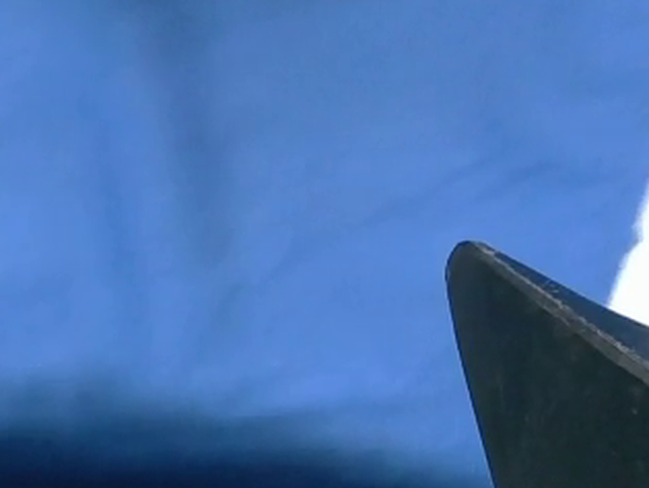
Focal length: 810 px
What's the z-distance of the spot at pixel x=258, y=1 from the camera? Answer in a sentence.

From the lens, the spot at pixel x=258, y=1 is about 8.0in away.

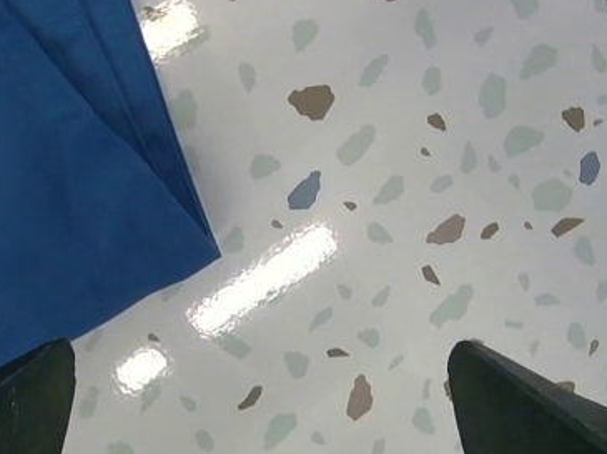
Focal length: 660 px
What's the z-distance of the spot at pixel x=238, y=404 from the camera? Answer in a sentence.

From the lens, the spot at pixel x=238, y=404 is about 11.5in away.

